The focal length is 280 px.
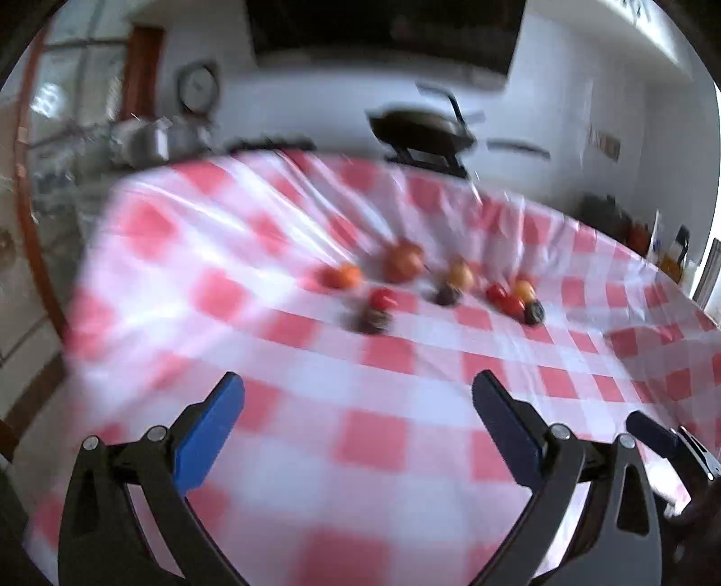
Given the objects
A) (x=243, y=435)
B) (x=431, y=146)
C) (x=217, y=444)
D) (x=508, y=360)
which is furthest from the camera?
(x=431, y=146)

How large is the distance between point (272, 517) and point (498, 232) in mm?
464

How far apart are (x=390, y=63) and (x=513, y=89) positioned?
0.458 metres

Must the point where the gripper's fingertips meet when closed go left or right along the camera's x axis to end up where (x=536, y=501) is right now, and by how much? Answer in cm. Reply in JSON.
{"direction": "right", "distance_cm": 4.0}

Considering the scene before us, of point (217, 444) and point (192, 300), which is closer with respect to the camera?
point (217, 444)

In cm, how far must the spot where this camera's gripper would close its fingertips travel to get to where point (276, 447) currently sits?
11.8

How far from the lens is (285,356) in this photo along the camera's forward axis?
27.1 centimetres

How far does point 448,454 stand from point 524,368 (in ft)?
0.567

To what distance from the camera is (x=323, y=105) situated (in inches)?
33.40

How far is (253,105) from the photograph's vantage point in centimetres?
85.8

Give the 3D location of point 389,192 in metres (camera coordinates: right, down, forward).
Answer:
(0.047, -0.165, 0.415)

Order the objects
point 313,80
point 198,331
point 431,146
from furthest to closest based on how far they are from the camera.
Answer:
point 313,80 > point 431,146 > point 198,331

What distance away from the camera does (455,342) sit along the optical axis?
12.88 inches

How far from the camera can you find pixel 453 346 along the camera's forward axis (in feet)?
1.047

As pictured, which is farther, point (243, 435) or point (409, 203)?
point (409, 203)

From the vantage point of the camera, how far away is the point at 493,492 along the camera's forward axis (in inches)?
6.42

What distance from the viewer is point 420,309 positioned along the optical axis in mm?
381

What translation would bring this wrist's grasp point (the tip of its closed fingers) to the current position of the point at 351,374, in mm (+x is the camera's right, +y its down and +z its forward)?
(-8, 41, 134)

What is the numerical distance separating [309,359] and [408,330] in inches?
5.11

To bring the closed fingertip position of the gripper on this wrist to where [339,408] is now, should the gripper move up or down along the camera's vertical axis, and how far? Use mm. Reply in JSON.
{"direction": "down", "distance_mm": 62}

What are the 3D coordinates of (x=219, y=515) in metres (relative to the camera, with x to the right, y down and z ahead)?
(-0.096, 0.149, 0.127)

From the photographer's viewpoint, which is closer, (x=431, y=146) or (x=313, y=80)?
(x=431, y=146)

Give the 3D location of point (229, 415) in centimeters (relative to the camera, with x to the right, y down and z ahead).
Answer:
(-5.0, 4.6, 9.2)

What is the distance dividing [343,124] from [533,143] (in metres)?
0.731

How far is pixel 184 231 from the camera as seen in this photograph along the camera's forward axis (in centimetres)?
23.2

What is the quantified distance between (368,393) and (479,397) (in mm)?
160

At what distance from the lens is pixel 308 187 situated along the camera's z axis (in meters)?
0.420
